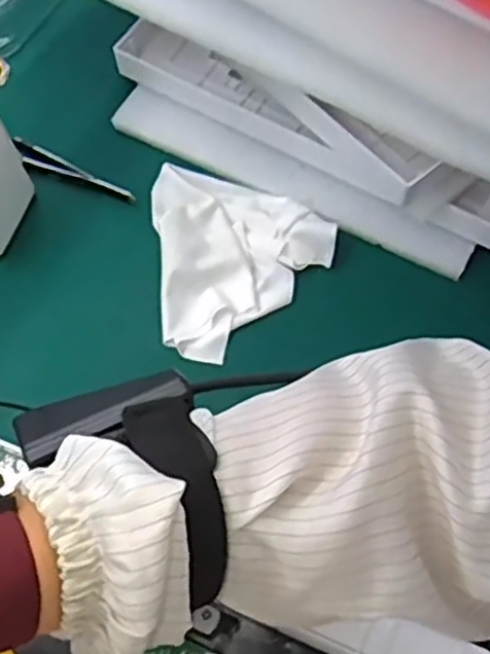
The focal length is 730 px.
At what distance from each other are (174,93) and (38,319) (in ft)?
0.518

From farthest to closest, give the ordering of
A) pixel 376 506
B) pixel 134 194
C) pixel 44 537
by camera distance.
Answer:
pixel 134 194
pixel 376 506
pixel 44 537

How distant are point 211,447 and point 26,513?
65 mm

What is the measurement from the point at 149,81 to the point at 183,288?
141 mm

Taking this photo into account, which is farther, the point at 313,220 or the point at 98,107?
the point at 98,107

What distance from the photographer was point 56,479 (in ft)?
0.760

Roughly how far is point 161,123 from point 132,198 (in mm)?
52

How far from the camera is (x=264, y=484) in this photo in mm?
243

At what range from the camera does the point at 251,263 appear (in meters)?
0.402

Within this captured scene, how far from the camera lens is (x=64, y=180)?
43.3 cm

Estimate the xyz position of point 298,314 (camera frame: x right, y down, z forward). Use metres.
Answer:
(0.029, -0.007, 0.395)

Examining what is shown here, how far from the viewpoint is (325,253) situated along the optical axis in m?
0.396

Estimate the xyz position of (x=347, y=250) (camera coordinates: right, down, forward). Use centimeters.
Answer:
(5.7, -4.3, 40.8)

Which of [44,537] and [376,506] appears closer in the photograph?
[44,537]

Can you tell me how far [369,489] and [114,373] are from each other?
18.2cm

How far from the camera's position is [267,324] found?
0.392 metres

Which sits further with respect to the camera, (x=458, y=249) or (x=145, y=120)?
(x=145, y=120)

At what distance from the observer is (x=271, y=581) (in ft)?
0.806

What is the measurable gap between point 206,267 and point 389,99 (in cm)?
12.5

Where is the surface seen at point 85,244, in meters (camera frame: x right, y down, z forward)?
(-0.090, -0.047, 0.416)

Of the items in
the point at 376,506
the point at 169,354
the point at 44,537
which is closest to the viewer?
the point at 44,537

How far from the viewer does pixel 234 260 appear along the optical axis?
396mm

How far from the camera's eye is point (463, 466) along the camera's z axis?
0.257 meters
